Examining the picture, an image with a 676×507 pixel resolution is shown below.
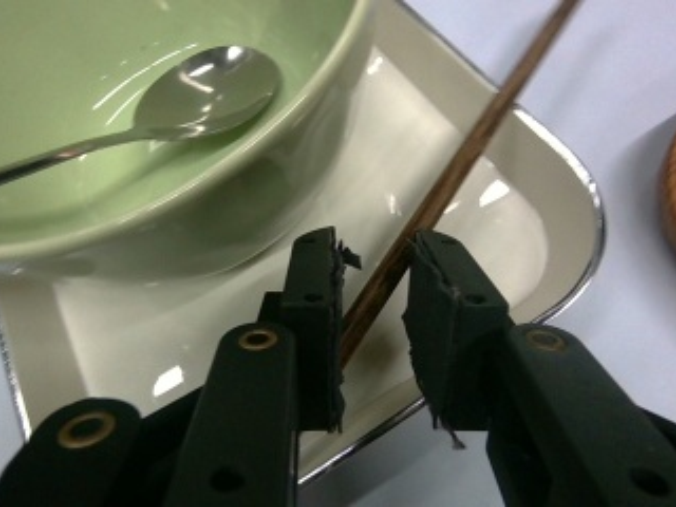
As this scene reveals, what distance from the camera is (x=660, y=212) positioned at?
124mm

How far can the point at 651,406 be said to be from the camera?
10.6 cm

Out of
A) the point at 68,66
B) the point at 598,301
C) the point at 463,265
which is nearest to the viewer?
the point at 463,265

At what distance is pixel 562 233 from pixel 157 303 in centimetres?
11.5

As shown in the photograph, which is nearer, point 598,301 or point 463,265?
point 463,265

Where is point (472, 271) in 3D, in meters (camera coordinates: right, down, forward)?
(0.024, 0.003, 0.081)

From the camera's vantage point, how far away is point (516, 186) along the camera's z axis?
0.428 ft

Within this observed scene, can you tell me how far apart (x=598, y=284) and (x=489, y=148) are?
48mm

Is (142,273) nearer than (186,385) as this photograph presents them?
Yes

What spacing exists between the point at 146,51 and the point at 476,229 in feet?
0.395

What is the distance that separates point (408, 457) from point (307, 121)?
8.2 centimetres

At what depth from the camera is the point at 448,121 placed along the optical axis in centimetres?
14.4

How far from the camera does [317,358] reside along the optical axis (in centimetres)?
7.2

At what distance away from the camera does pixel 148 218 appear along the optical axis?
0.070 meters

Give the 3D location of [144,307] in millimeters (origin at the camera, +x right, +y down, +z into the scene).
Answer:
(-58, 16, 137)

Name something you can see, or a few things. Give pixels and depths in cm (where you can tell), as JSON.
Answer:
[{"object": "white oblong dish", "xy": [476, 212], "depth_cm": 13.1}, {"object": "metal spoon", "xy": [201, 89], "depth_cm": 14.2}, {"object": "pale green bowl", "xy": [96, 127]}, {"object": "thin brown chopstick", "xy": [455, 170], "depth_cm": 13.3}]

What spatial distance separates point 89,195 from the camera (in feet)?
0.464

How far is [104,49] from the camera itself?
0.145 m
